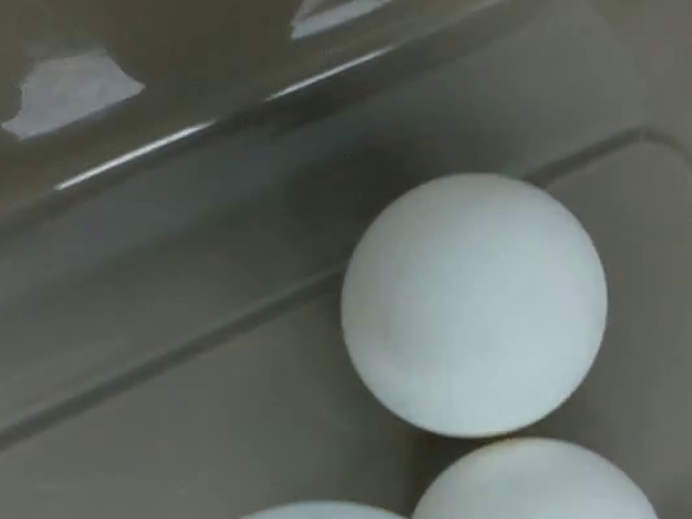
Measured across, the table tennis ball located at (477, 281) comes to 0.039 meters.
